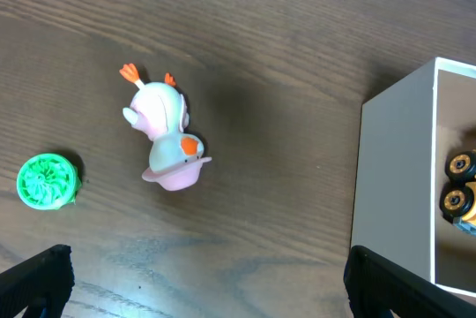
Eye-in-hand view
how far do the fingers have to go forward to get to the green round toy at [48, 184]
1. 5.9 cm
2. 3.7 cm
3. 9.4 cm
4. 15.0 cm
4. 15.0 cm
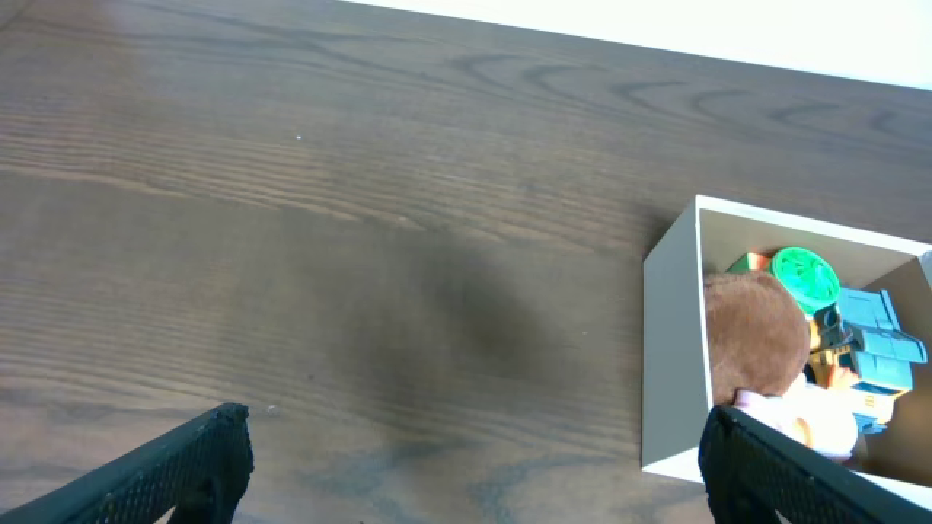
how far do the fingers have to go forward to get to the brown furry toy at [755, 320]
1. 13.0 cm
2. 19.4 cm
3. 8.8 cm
2. 19.4 cm
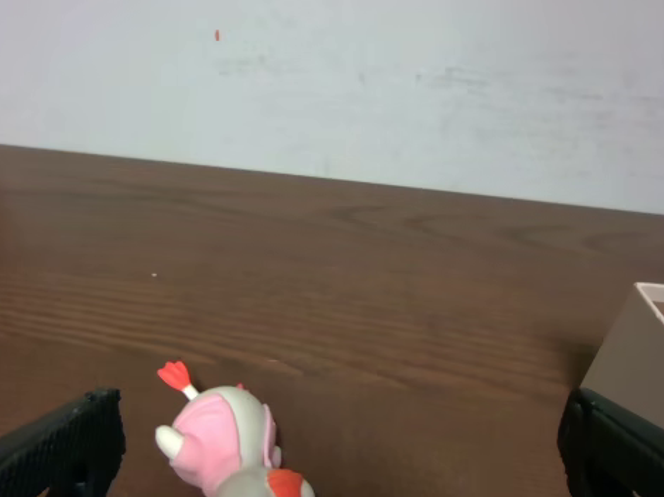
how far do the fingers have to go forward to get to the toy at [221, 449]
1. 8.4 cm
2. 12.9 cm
1. 8.4 cm
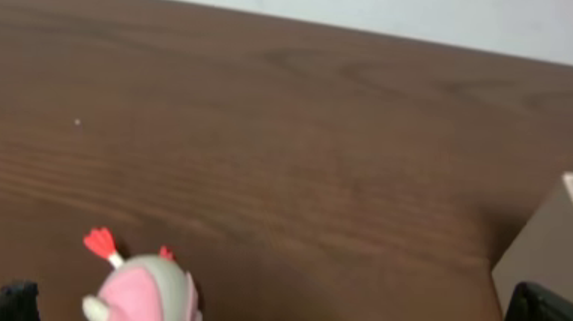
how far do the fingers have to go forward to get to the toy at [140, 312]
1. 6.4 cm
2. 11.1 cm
2. 11.1 cm
